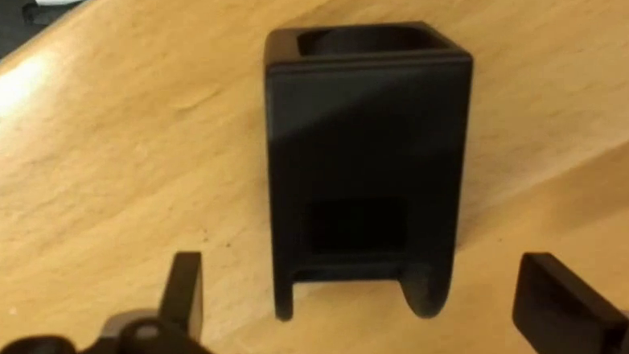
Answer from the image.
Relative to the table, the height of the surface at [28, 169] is 0 mm.
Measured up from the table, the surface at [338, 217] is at 43 mm.
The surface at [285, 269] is 45 mm above the table.
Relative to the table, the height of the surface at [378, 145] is 44 mm.
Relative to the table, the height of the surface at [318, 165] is 44 mm.
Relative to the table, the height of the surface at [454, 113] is 45 mm.
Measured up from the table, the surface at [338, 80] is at 44 mm.
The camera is 171 mm above the table.
